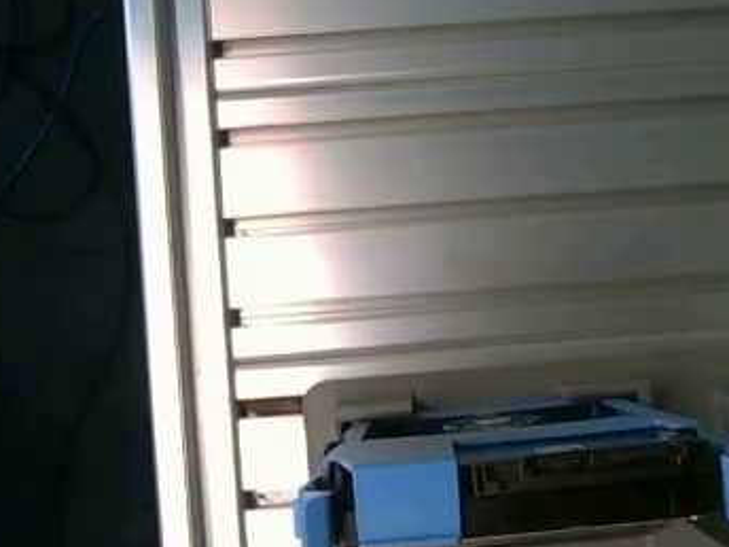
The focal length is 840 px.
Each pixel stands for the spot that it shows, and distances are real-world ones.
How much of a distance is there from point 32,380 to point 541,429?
3.626 feet

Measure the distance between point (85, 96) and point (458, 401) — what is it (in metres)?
1.027

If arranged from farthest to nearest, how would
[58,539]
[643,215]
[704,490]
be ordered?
1. [58,539]
2. [643,215]
3. [704,490]

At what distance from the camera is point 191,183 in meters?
0.379

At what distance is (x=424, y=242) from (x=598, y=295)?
8.0cm

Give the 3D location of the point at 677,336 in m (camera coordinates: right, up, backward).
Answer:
(0.138, -0.028, -0.359)

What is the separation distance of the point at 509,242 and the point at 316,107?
0.104 meters

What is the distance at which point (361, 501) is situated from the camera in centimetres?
20.7

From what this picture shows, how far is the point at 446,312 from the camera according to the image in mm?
367

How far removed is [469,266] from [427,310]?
1.06 inches

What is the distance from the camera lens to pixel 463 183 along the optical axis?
371 mm

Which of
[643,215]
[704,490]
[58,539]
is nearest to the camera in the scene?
[704,490]

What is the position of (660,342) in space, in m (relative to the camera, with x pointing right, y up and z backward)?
(0.130, -0.030, -0.359)

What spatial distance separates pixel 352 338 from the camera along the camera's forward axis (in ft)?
1.212

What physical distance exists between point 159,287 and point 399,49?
0.488 feet

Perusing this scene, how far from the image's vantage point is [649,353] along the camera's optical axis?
13.99 inches

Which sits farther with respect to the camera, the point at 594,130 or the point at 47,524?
the point at 47,524

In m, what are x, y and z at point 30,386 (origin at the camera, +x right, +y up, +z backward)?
(-0.464, -0.160, -1.210)

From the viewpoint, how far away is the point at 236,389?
37.5 centimetres

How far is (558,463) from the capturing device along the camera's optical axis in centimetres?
21.0

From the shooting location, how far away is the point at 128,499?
1.192m

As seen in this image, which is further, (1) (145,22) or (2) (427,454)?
(1) (145,22)

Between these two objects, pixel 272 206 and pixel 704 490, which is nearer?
pixel 704 490
